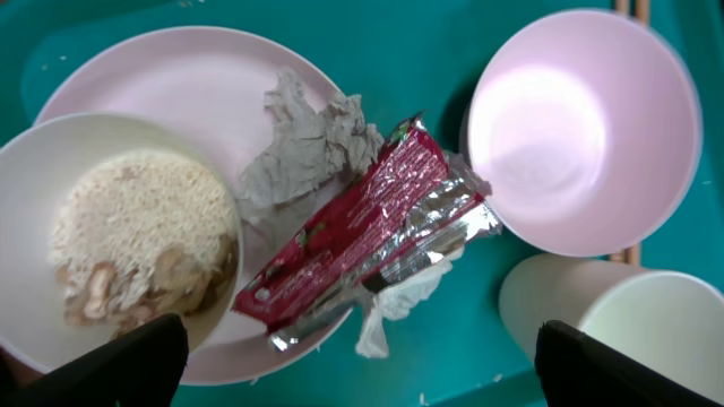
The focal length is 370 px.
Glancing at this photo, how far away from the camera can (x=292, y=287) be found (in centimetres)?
17.0

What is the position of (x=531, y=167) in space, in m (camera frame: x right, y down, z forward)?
(0.102, -0.022, 0.221)

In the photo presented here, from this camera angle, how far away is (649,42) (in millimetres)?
175

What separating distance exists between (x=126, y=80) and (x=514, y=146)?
21.9cm

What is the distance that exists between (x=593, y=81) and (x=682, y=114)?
4.5 centimetres

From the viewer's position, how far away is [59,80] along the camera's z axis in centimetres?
20.1

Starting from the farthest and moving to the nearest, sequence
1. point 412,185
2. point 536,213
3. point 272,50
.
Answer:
point 536,213
point 272,50
point 412,185

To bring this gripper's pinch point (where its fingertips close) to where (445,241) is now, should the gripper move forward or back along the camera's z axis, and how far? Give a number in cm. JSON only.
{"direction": "forward", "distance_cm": 6.5}

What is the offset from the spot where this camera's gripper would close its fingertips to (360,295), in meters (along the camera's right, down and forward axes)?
(0.000, 0.008, 0.072)

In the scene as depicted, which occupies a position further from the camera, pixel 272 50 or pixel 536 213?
pixel 536 213

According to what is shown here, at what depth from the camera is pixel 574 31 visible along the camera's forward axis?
179mm

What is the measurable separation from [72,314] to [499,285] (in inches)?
9.10

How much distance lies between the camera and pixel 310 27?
0.211m

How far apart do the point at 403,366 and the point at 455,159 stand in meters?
0.132

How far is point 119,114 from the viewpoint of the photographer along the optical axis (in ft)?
0.539

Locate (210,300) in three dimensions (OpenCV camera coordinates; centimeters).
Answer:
(-7.8, 4.9, 18.8)

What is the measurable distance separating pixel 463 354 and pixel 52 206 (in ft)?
0.800

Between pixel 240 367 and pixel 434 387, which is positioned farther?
pixel 434 387

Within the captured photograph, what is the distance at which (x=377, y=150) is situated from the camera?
0.170m

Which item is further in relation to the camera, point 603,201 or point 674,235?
point 674,235

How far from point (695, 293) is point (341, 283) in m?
0.143

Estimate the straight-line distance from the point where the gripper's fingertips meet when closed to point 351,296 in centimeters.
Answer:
7.3

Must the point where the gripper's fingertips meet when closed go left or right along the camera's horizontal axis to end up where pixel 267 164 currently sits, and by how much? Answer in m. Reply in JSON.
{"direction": "left", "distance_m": 0.047}

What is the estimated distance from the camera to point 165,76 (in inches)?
7.66

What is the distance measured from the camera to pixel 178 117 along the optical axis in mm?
198

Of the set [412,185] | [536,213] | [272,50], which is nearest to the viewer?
[412,185]

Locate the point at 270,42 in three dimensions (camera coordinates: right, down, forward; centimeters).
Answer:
(-4.8, -8.4, 19.0)
